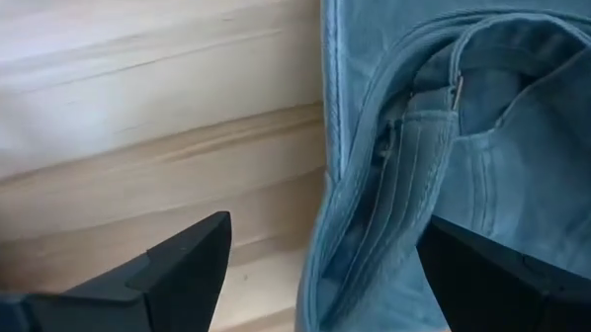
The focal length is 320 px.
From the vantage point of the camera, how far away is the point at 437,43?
0.131 m

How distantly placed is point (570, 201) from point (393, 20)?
11.6 centimetres

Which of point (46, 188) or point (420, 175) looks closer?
point (420, 175)

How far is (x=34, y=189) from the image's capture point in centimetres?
13.1

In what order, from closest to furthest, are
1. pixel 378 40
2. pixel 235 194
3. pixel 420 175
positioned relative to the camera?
1. pixel 420 175
2. pixel 378 40
3. pixel 235 194

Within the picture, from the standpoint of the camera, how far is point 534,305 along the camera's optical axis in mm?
60

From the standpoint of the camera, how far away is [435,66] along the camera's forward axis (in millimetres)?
127

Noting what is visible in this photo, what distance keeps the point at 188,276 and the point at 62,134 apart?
97 millimetres

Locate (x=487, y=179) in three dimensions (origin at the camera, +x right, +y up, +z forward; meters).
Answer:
(0.088, -0.006, 0.145)

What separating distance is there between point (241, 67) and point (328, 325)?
0.351 ft

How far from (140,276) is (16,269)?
0.392ft

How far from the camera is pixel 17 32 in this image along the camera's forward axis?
118mm

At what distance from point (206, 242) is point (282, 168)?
0.074 m

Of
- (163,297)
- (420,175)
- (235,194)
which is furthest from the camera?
(235,194)

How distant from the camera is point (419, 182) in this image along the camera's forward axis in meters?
0.107

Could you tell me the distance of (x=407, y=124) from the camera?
0.390 feet

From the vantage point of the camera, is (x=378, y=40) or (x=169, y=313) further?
(x=378, y=40)

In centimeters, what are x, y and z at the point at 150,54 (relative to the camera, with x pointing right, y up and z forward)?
(-5.8, 4.4, 12.9)

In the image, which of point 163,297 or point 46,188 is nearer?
point 163,297

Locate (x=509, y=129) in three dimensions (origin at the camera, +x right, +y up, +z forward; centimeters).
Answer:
(9.9, 1.7, 14.5)

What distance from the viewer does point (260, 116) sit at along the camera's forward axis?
144 millimetres

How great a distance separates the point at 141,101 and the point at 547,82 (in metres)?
0.174

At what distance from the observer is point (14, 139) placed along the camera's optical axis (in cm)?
12.5
